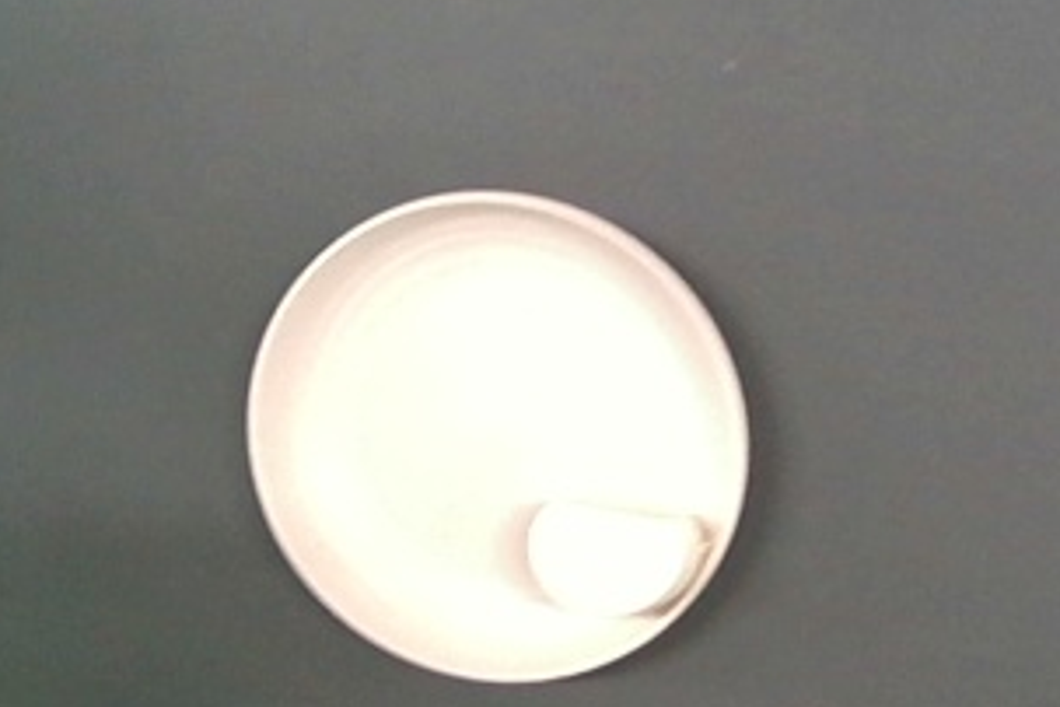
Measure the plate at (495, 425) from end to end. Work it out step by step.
Physical size ≈ 19.6 cm
Edges: (250, 437), (746, 437)
Size in the image = 746 - 250 = 496 px
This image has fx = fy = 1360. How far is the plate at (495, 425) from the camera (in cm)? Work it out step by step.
Distance from the camera = focal length · physical size / size in the image = 1360 · 19.6 / 496 = 53.7 cm
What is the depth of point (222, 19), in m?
0.53
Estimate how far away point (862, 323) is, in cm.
53.2
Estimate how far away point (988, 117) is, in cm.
51.1
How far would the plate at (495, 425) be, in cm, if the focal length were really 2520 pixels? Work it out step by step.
Distance from the camera = focal length · physical size / size in the image = 2520 · 19.6 / 496 = 99.6 cm
